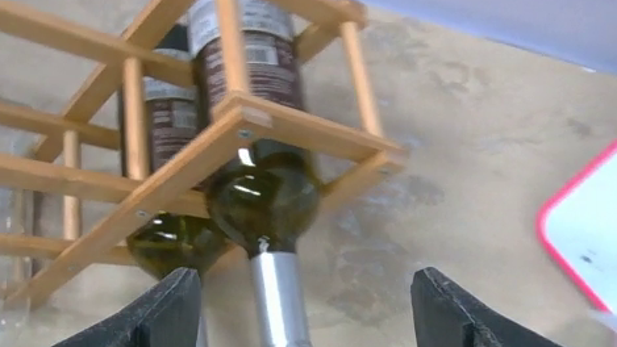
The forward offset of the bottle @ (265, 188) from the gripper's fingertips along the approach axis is 6 inches.
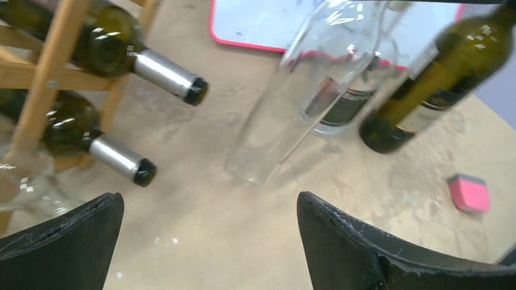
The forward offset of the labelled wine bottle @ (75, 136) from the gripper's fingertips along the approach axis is 5 inches.
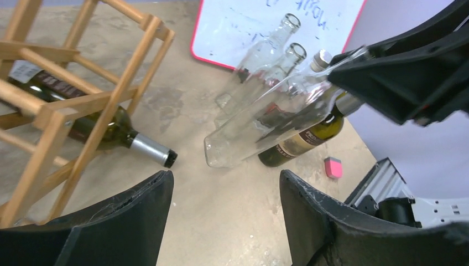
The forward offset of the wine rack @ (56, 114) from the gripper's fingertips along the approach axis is 2 inches.
